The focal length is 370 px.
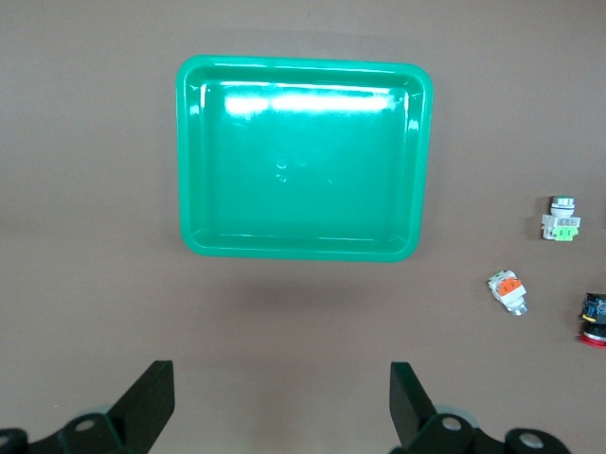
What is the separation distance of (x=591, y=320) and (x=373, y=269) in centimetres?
33.8

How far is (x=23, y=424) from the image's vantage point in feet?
1.967

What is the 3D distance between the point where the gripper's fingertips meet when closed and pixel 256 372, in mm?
453

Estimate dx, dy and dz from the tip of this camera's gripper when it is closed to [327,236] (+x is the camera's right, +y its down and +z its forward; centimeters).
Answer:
(4.1, -5.4, 37.5)

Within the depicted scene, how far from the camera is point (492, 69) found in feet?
1.617

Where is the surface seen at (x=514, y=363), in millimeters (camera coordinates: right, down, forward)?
(336, 214, 586)

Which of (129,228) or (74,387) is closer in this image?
(129,228)

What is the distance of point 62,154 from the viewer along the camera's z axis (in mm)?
508

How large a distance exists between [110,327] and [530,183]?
666mm

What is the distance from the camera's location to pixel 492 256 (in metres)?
0.549

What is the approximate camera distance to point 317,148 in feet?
1.681

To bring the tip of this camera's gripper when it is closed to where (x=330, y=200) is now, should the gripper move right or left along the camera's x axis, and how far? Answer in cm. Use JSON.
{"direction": "right", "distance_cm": 4.6}

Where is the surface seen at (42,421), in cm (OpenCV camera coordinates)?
(-43.3, 31.3, 59.9)

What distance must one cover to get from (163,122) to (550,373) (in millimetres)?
711

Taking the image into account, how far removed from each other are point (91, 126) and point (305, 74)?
30.2 centimetres

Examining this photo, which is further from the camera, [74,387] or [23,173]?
[74,387]

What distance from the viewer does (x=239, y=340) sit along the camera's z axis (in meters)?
0.571

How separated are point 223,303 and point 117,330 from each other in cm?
17.3

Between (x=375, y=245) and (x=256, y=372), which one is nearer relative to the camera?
(x=375, y=245)

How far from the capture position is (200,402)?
59.3 centimetres

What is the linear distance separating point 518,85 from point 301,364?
514 millimetres

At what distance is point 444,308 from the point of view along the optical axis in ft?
1.851

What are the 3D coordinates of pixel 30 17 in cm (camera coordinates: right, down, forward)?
(-35.5, -27.6, 47.2)

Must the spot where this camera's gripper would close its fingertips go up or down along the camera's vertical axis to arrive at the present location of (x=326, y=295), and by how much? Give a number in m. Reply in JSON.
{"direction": "down", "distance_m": 0.035}

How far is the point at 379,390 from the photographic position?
59.2 centimetres
